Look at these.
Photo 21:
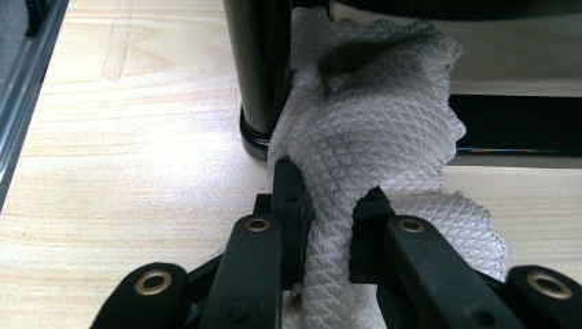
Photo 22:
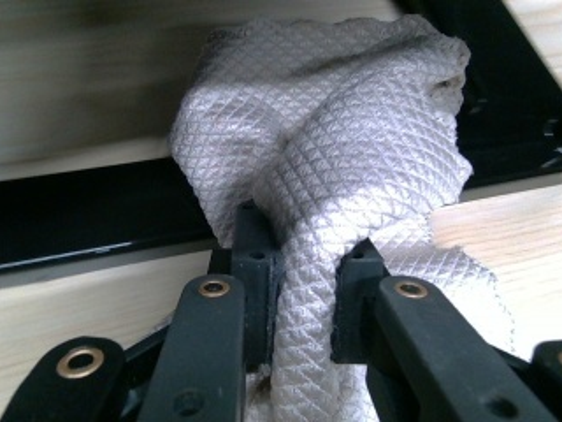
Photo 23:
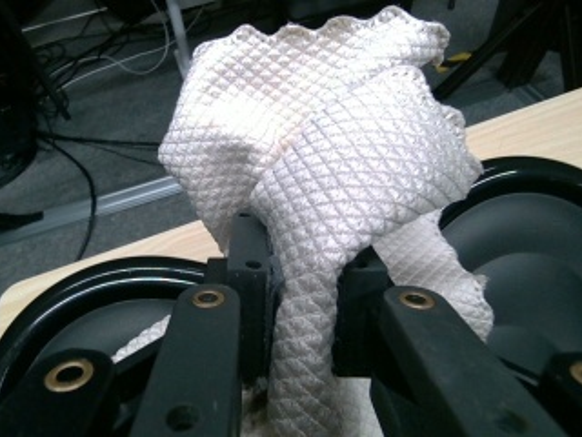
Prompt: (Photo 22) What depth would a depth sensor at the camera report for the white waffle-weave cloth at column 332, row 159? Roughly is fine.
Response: about 9 cm

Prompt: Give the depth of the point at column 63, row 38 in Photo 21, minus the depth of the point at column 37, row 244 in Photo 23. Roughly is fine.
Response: -100 cm

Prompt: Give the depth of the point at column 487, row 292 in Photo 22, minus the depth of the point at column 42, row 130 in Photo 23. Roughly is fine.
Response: -134 cm

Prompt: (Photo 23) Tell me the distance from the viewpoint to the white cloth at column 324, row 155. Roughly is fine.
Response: about 9 cm

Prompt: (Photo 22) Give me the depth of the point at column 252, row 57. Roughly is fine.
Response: about 10 cm

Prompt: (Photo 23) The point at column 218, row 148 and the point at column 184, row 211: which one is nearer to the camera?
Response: the point at column 218, row 148

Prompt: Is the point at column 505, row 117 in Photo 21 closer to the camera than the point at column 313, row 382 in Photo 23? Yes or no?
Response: no

